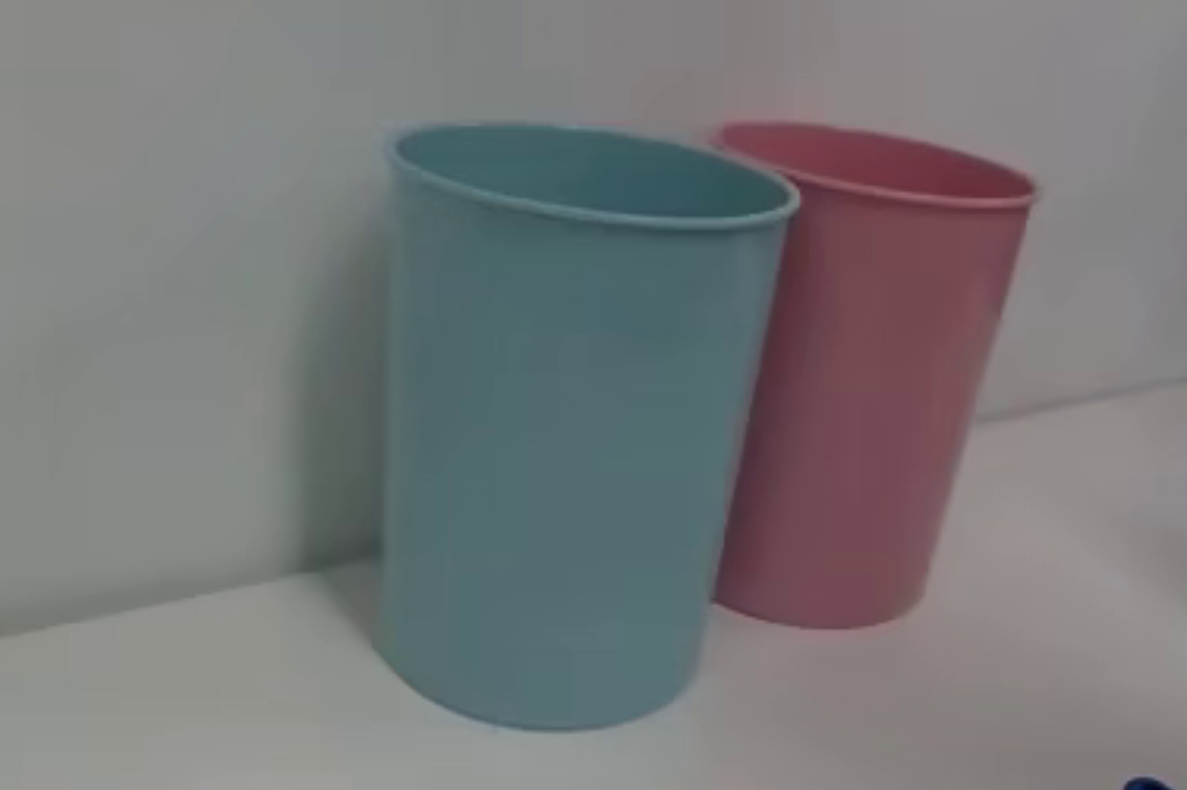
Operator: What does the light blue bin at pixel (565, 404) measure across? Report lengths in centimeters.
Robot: 13.7cm
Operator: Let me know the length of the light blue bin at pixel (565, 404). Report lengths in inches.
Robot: 10.3in
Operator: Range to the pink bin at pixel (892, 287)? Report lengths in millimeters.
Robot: 540mm
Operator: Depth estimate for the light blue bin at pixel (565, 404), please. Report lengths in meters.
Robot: 0.442m
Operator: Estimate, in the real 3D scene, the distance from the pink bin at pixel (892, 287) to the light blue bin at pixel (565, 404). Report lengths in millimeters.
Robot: 176mm
